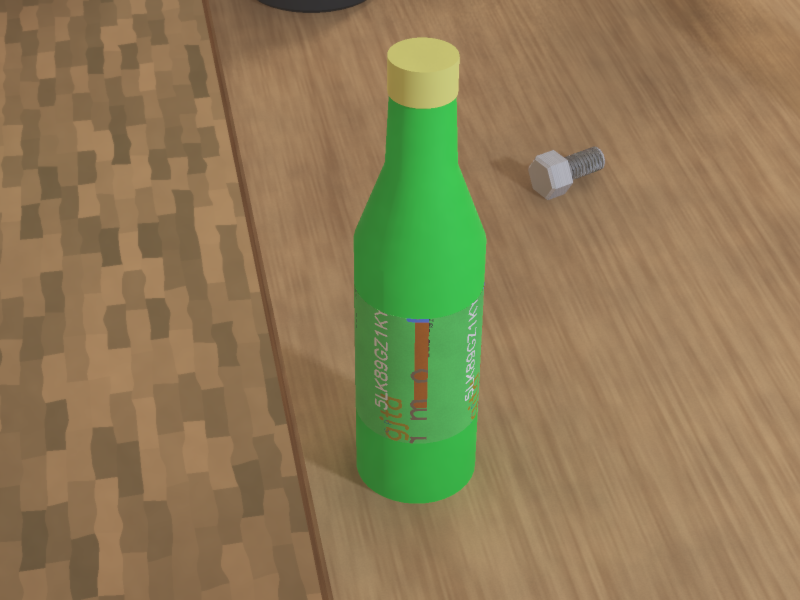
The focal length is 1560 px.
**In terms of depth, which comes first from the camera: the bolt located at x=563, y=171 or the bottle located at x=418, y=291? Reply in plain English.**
Of the bolt located at x=563, y=171 and the bottle located at x=418, y=291, the one in front from the camera's view is the bottle.

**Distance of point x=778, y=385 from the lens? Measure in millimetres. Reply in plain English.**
The estimated depth of point x=778, y=385 from the camera is 836 mm.

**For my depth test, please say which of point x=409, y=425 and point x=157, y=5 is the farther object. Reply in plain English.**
Of point x=409, y=425 and point x=157, y=5, the more distant from the viewpoint is point x=157, y=5.

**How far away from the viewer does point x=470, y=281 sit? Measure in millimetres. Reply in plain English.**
Point x=470, y=281 appears at a camera distance of 693 mm.

